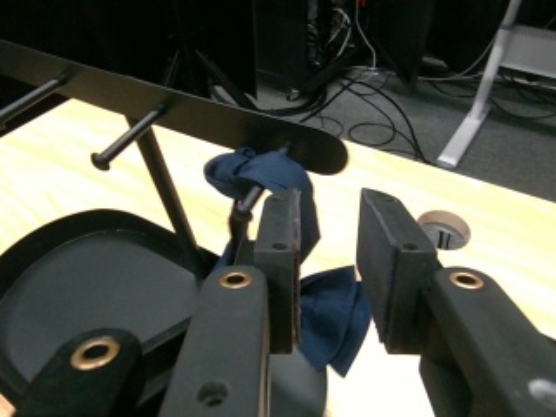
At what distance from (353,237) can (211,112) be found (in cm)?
21.8

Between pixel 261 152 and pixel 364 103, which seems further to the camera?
pixel 364 103

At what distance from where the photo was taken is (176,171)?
0.440 metres

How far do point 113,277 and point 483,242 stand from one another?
1.084ft

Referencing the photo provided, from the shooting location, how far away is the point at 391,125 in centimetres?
152.2

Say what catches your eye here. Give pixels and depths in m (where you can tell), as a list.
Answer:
- tray (9,287): 0.338 m
- bow tie (330,317)
- crossbar (146,96): 0.180 m
- end peg (251,202): 0.135 m

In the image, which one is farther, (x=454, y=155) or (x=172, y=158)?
(x=454, y=155)

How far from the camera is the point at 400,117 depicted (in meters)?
1.554

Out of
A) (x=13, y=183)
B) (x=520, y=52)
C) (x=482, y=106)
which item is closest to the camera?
(x=13, y=183)

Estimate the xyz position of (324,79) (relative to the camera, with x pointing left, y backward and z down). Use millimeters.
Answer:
(-202, -1629, -562)

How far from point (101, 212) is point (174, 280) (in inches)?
3.90

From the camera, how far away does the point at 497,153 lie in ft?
4.410

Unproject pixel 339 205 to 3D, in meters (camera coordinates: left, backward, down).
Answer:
(-0.062, -0.376, -0.003)

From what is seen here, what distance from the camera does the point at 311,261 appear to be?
0.332 meters

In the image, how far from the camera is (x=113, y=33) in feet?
3.875

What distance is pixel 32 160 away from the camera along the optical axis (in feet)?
1.558

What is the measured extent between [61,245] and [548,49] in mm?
1495

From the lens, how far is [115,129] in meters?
0.507
